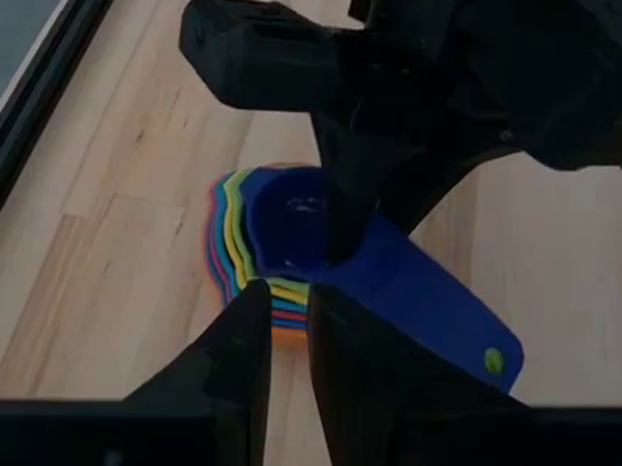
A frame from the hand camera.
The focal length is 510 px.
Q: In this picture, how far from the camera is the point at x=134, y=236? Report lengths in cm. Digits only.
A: 28.0
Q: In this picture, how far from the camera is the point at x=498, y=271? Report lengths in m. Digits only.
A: 0.294
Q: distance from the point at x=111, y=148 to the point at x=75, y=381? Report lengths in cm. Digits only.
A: 14.2
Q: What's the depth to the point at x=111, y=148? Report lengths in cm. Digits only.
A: 30.5
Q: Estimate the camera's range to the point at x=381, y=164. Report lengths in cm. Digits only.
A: 18.5
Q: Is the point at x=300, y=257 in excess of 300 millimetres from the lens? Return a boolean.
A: false
